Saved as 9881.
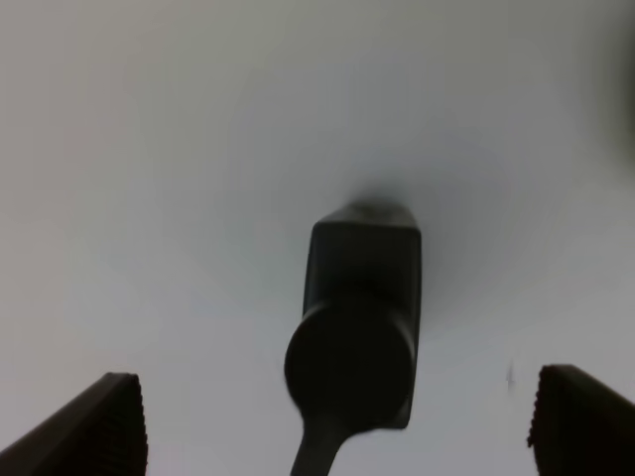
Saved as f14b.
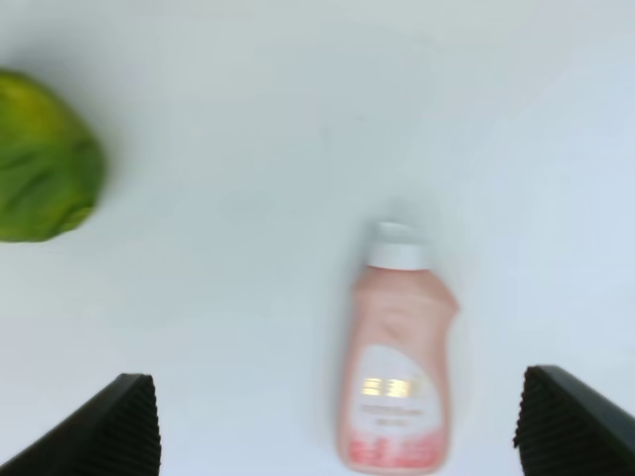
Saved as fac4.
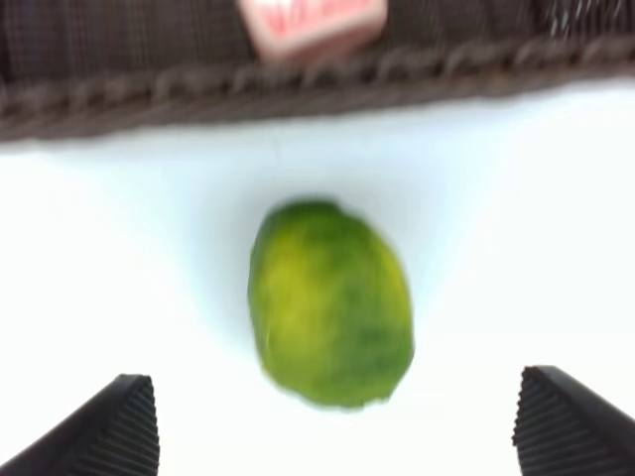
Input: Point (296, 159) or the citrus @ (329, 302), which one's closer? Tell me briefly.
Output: Looks like the citrus @ (329, 302).
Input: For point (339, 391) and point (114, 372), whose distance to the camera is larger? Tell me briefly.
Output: Point (114, 372), I'd say.
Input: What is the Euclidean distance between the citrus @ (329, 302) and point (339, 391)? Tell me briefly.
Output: Around 3.2 cm.
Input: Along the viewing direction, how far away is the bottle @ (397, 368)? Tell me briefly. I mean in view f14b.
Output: Looks like 26.8 cm.
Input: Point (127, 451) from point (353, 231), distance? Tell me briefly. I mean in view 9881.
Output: Somewhere around 9.8 cm.
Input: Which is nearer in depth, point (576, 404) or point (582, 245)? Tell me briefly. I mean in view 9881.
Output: Point (576, 404), I think.
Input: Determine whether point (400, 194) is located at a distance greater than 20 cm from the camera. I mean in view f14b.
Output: Yes.
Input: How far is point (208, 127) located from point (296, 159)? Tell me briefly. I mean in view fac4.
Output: Close to 3.8 cm.
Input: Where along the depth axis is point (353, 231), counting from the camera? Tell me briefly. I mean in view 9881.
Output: About 18.3 cm.
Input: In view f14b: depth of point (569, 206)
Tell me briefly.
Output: It's about 28.7 cm away.
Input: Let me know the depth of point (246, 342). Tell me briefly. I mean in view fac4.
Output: The depth is 24.3 cm.
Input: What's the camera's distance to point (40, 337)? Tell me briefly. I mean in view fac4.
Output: Roughly 23.3 cm.
